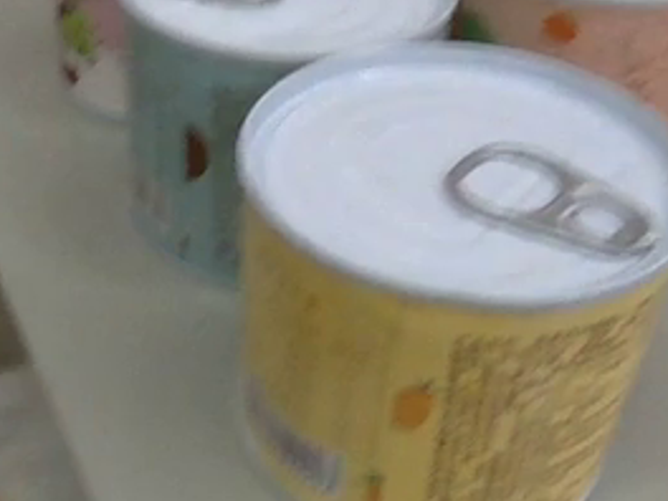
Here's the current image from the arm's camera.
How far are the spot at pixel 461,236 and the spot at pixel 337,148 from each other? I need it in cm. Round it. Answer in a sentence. The distance separating the spot at pixel 461,236 and the spot at pixel 337,148 is roughly 3 cm.
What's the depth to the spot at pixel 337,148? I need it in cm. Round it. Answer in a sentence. The spot at pixel 337,148 appears at a camera distance of 17 cm.
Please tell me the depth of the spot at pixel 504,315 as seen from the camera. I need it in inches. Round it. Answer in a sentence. The spot at pixel 504,315 is at a depth of 6 in.
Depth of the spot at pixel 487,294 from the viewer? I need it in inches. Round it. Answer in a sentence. From the viewpoint of this photo, the spot at pixel 487,294 is 6 in away.
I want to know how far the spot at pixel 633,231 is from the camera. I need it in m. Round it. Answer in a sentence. The distance between the lens and the spot at pixel 633,231 is 0.16 m.
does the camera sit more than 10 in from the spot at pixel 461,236 no
